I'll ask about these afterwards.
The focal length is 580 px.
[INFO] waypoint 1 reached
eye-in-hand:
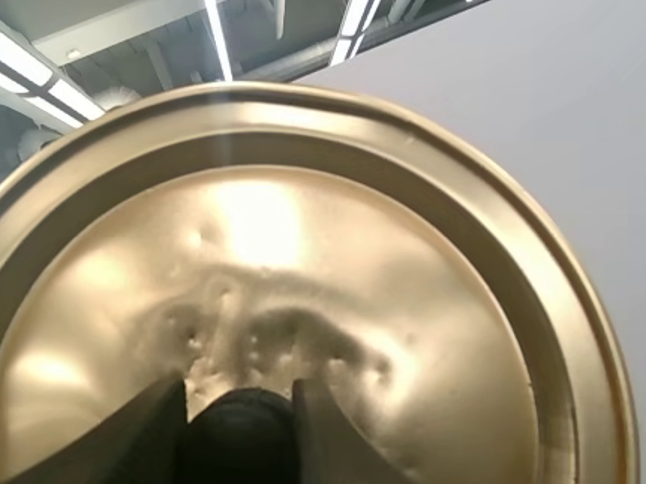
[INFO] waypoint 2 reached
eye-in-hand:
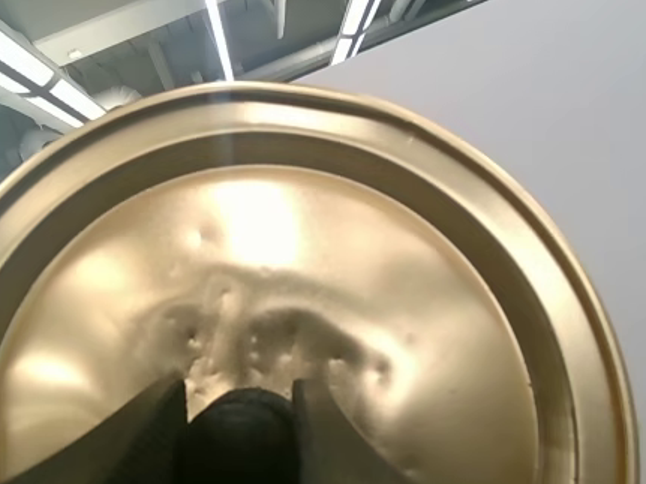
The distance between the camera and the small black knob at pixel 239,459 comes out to eleven centimetres.
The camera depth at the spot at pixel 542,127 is forty-five centimetres.
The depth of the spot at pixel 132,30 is two hundred seventy-nine centimetres.
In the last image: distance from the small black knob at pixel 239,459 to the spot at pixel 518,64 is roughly forty-four centimetres
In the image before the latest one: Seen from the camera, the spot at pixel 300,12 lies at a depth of three hundred sixty-eight centimetres.
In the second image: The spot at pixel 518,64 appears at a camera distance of forty-seven centimetres.
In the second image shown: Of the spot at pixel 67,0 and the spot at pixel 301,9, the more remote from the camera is the spot at pixel 301,9.
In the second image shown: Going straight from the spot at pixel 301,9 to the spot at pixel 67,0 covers one hundred sixty-one centimetres.
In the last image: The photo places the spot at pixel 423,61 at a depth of forty-seven centimetres.
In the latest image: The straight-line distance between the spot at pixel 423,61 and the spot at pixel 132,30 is two hundred sixty-seven centimetres.
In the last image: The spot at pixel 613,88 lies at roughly forty-six centimetres from the camera.
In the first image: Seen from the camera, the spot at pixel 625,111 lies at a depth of forty-five centimetres.
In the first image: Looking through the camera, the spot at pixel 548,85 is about forty-six centimetres away.
